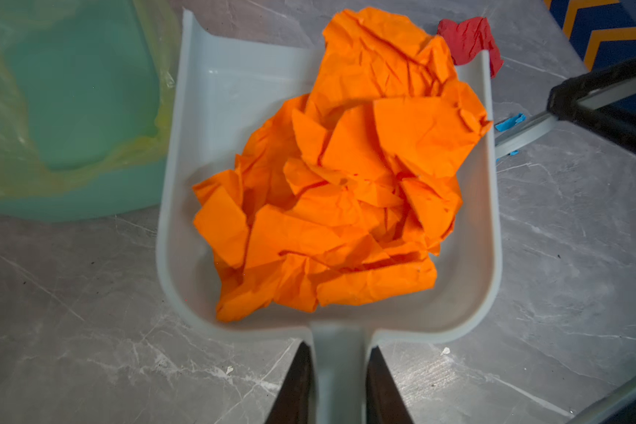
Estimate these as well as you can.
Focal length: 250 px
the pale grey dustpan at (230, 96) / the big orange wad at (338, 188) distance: 0.068 m
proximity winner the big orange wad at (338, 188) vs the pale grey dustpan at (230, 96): The big orange wad
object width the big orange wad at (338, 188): 0.119 m
